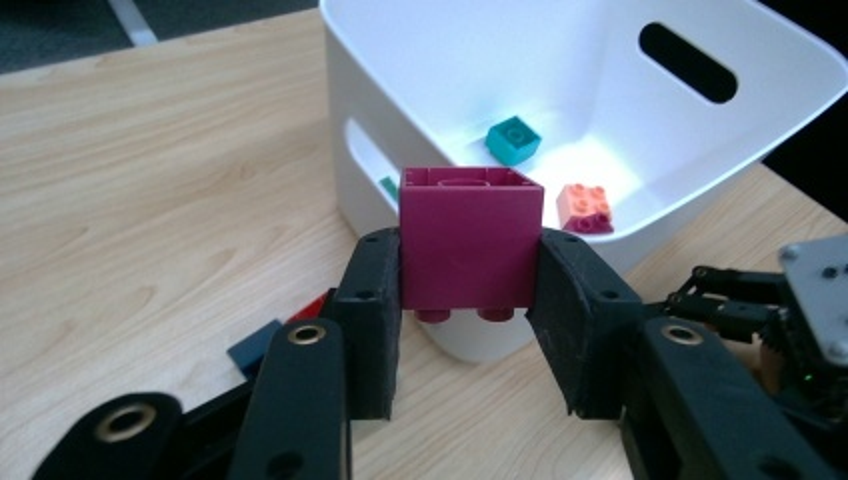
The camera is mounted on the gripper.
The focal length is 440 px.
Side to side, the width of the magenta block is about 3.0 cm.
From the lens, the magenta block is about 9.5 cm away.
